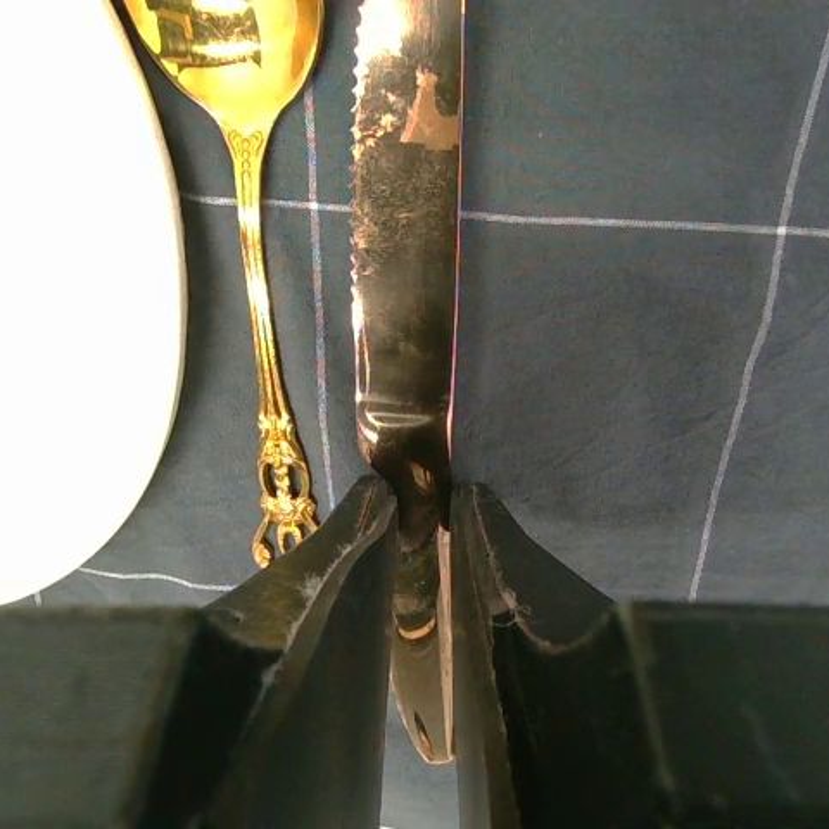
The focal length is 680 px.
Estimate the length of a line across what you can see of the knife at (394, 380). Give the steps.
Real size ≈ 1.9 cm
Edge pixels: (356, 380), (451, 381)
Size in the image = √((451 − 356)² + (381 − 380)²) = 95 px
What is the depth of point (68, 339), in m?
0.143
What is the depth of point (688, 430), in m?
0.142
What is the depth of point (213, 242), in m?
0.137
